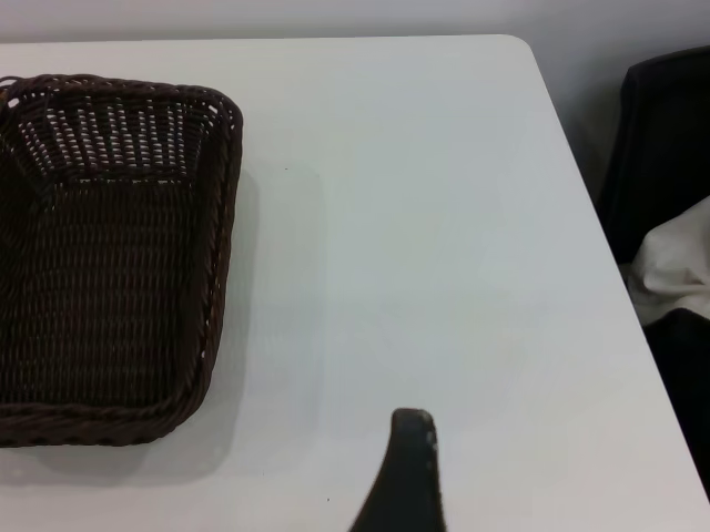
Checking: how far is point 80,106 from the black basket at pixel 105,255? 12.3 centimetres.
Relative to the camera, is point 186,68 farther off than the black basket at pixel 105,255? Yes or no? Yes.
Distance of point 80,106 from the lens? 55.4 centimetres.
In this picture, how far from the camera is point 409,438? 11.4 centimetres.
